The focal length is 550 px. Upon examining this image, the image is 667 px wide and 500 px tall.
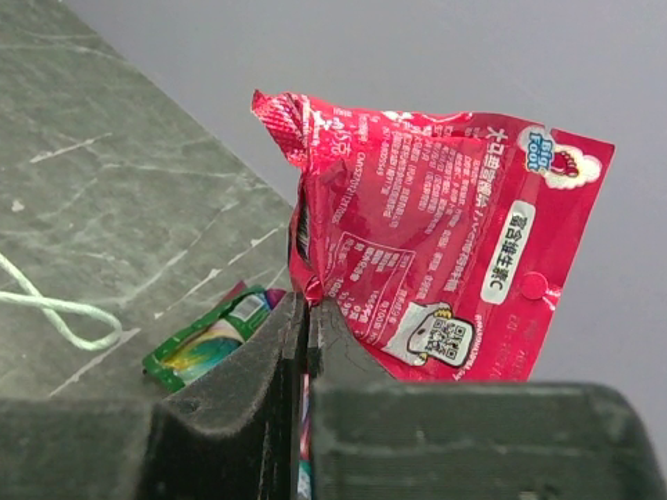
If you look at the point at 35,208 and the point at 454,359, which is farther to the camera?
the point at 35,208

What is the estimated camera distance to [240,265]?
24.41 inches

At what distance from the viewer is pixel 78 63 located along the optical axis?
0.706m

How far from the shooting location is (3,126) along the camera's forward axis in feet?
1.946

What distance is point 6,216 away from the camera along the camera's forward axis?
53.0 centimetres

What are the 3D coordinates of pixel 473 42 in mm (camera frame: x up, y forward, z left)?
(195, 505, -132)

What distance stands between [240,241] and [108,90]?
0.902 ft

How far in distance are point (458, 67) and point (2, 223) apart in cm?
46.8

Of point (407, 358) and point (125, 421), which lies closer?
point (125, 421)

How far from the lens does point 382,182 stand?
0.139m

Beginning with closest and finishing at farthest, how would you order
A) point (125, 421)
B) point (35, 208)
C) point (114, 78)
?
point (125, 421) → point (35, 208) → point (114, 78)

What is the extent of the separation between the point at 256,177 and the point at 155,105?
0.167 m

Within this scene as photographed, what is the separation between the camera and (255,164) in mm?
723

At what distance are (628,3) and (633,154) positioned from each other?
0.414 ft

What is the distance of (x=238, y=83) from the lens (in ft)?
2.222

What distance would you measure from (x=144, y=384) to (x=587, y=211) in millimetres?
435

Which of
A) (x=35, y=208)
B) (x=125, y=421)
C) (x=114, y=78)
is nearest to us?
(x=125, y=421)

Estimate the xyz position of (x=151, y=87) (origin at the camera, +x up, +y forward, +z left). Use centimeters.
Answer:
(22.2, 73.9, 25.0)

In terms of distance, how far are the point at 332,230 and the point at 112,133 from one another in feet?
1.966

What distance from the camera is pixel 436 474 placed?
0.101ft

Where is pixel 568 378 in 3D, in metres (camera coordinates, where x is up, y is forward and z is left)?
(-0.148, 0.624, -0.269)

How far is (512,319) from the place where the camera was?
6.00 inches

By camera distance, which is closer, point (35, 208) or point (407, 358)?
point (407, 358)
